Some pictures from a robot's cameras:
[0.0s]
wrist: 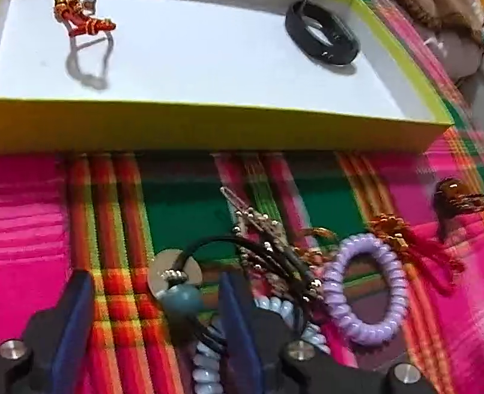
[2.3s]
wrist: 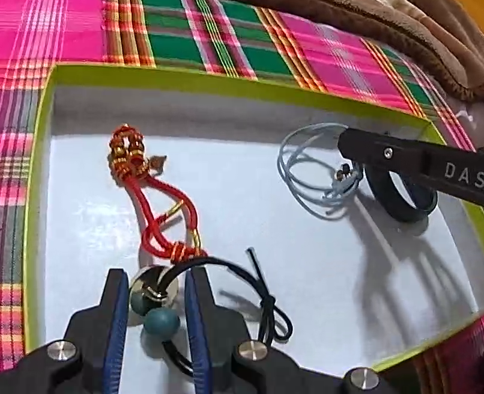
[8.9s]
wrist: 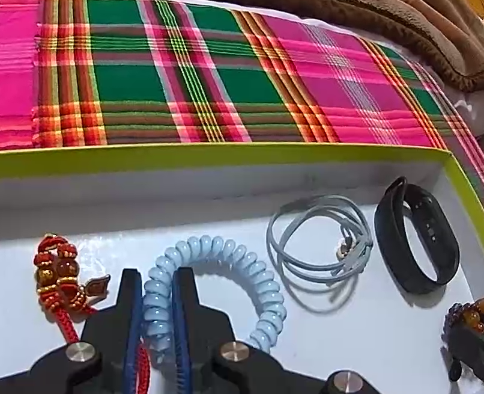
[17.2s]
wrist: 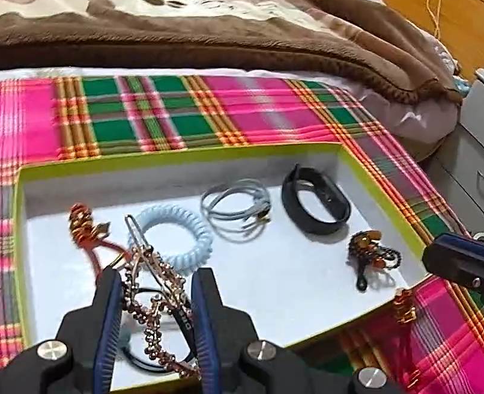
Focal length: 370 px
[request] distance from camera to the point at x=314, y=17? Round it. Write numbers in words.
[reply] One hundred eight centimetres
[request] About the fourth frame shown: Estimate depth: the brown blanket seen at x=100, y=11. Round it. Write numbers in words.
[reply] Sixty-three centimetres
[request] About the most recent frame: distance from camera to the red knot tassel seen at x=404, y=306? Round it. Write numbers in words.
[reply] Twenty-two centimetres
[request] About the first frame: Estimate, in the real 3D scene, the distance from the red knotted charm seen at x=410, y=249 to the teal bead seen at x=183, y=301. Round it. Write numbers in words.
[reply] Thirteen centimetres
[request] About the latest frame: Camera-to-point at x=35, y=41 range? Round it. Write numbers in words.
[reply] Forty-one centimetres
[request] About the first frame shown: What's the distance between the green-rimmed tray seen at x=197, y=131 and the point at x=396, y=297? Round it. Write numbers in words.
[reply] Twelve centimetres
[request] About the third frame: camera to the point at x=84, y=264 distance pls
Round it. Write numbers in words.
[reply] Twelve centimetres
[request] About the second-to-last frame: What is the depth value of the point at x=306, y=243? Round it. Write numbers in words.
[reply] Seventeen centimetres
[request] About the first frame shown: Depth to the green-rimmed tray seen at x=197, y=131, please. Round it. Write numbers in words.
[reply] Fifteen centimetres
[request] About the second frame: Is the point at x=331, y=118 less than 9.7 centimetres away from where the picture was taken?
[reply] No
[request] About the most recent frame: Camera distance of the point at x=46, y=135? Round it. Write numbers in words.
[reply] Twenty-eight centimetres
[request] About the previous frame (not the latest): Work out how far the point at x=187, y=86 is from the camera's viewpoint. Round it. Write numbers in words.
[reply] Twenty centimetres
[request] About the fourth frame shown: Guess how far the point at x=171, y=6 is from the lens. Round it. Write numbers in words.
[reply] Eighty-one centimetres
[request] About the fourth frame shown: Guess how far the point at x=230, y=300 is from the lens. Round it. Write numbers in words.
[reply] Twenty-two centimetres
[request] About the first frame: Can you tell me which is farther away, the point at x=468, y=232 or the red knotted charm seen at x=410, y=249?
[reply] The point at x=468, y=232
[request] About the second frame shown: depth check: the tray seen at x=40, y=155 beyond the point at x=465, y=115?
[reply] No
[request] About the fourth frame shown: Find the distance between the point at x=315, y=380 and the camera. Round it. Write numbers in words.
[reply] Eight centimetres
